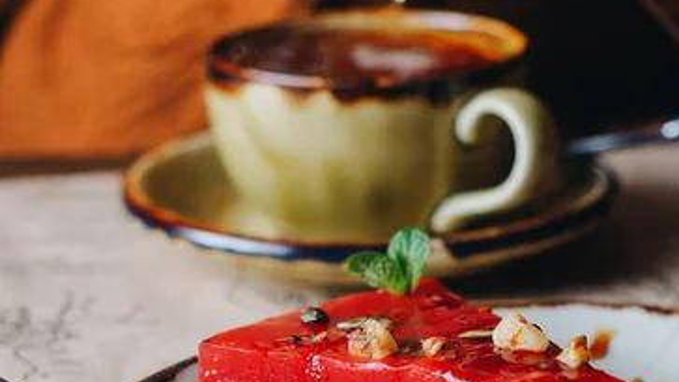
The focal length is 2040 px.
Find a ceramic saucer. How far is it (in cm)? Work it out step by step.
Pixel: (236, 227)
Opposite edges: (128, 205), (588, 231)
Size in the image = sqrt((588 - 128)^2 + (231 - 205)^2) = 461 px
True size: about 14.4 cm
Distance = focal length * true size / size in the image = 2040 * 14.4 / 461 = 63.7 cm
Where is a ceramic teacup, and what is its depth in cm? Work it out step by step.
Pixel: (378, 124)
Opposite edges: (210, 117), (554, 132)
Size in the image = sqrt((554 - 210)^2 + (132 - 117)^2) = 344 px
True size: about 10.7 cm
Distance = focal length * true size / size in the image = 2040 * 10.7 / 344 = 63.5 cm
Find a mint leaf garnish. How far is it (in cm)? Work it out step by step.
Pixel: (393, 263)
Opposite edges: (358, 276), (429, 248)
Size in the image = sqrt((429 - 358)^2 + (276 - 248)^2) = 76 px
True size: about 2.0 cm
Distance = focal length * true size / size in the image = 2040 * 2.0 / 76 = 53.7 cm
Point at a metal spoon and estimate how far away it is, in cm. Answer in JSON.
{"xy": [636, 137], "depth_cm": 68.6}
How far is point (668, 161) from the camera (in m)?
0.781
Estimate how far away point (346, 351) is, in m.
0.509
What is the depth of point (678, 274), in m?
0.652
